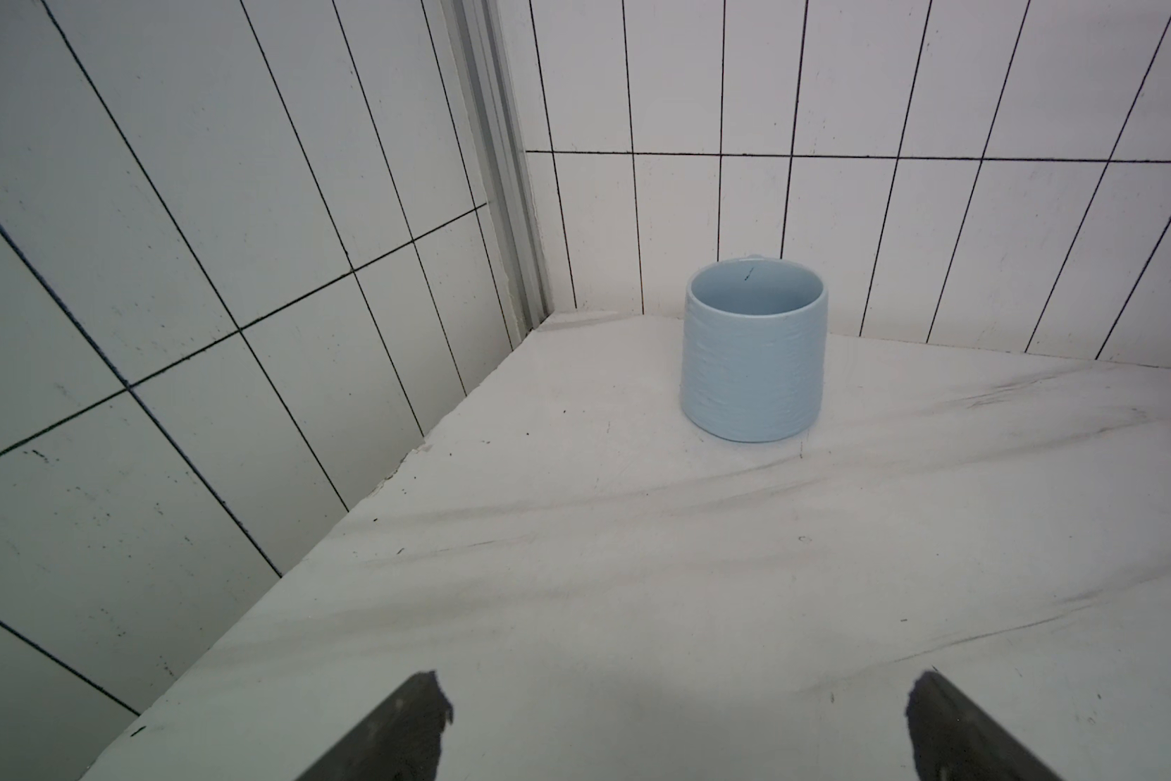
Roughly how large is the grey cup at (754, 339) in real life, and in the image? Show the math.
True size ≈ 12.9 cm
Edges: (749, 441), (759, 256)
Size in pixels = √((759 − 749)² + (441 − 256)²) = 185 px
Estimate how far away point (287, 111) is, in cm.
28.9
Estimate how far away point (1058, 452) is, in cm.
29.3
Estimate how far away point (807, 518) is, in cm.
26.0
